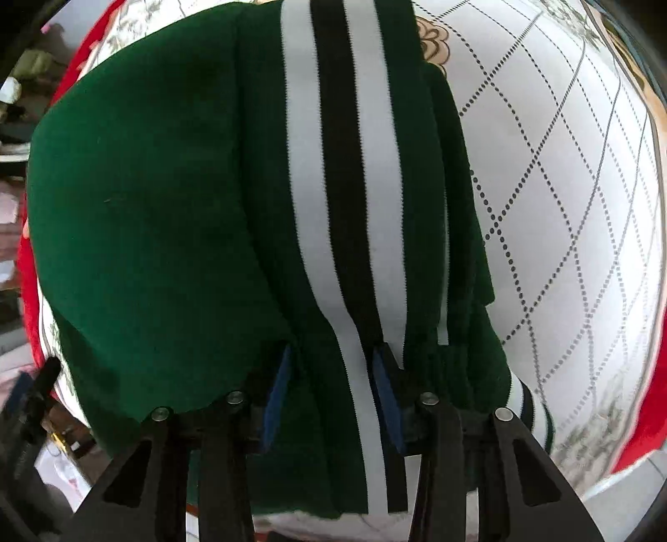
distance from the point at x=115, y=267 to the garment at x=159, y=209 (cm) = 3.4
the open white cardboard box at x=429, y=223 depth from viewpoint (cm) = Not in view
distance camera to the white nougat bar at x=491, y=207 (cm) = No white nougat bar in this image
